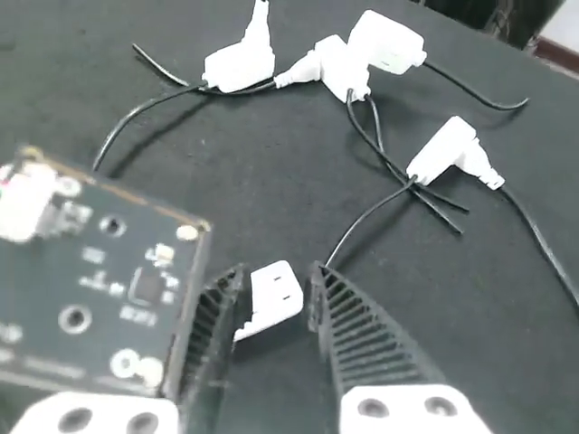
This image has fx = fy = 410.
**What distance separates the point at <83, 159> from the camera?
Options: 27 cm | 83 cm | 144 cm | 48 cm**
27 cm

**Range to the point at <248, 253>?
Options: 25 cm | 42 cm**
25 cm

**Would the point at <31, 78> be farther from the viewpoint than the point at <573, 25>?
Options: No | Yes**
No

